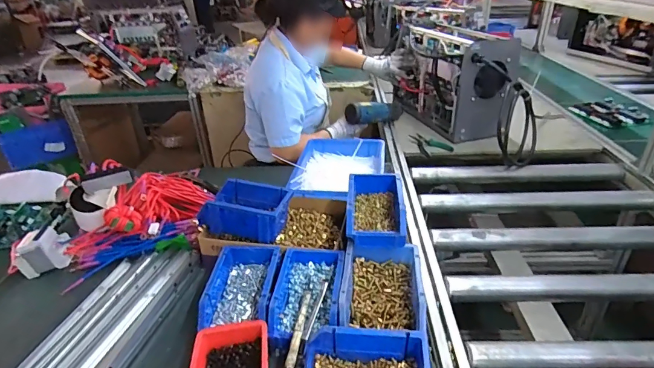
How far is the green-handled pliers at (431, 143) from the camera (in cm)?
125.1
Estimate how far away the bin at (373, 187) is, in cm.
72.8
